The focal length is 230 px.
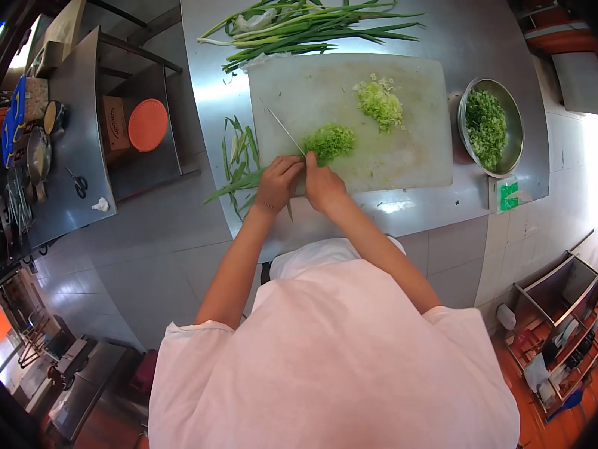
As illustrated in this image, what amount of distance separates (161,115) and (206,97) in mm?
803

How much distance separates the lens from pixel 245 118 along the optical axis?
0.476 metres

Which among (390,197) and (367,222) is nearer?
(367,222)

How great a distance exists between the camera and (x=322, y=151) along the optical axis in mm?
479

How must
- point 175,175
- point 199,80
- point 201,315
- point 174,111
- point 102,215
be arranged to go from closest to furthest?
point 201,315
point 199,80
point 102,215
point 174,111
point 175,175

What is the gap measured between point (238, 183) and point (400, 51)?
52.4 centimetres

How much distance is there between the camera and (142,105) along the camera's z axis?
0.975m

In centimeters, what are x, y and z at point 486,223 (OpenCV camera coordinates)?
(158.2, -0.6, 146.5)

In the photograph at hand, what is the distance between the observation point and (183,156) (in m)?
1.128

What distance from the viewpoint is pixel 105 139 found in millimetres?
860

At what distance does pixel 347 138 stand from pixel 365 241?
235 mm

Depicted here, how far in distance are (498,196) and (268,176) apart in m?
0.626

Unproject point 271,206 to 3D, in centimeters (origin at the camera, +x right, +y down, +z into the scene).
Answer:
(-5.5, -3.5, 45.9)

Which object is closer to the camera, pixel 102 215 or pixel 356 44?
pixel 356 44

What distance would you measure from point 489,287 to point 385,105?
237.1cm

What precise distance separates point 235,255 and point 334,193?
0.211 m

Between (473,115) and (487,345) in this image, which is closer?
(487,345)

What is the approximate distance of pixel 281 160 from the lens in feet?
1.451

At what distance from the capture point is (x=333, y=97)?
1.445 feet

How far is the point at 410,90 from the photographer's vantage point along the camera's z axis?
1.389 ft

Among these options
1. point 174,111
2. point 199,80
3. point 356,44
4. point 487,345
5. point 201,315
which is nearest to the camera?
point 487,345

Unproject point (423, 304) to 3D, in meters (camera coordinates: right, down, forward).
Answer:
(0.198, 0.127, 0.311)

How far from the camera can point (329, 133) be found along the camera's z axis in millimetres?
461
